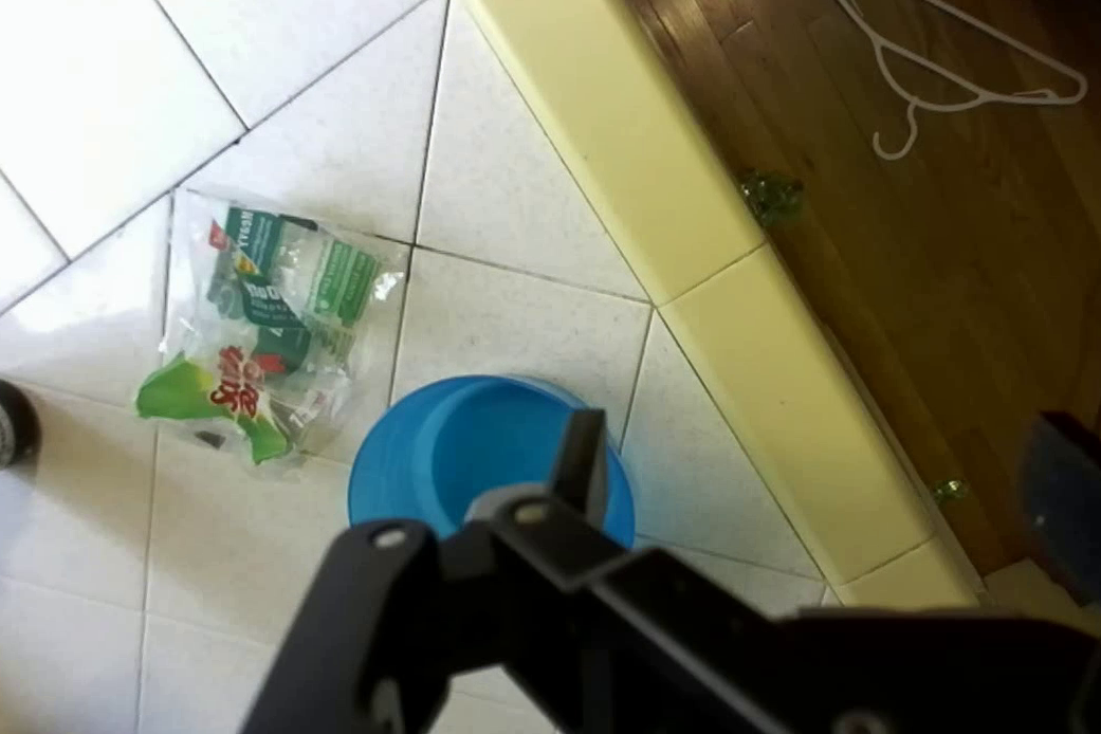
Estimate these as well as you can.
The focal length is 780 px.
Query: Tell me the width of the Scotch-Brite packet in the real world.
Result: About 9.0 centimetres, judging by the image.
